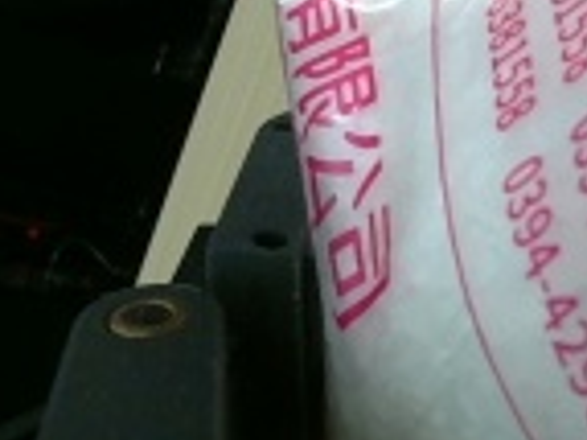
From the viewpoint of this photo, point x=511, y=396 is 2.4 inches away.
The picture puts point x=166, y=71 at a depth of 67.1 inches.
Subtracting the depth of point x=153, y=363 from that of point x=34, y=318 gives 62.5 inches.
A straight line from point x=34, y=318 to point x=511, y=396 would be 65.6 inches long.
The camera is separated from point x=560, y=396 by 2.3 inches.
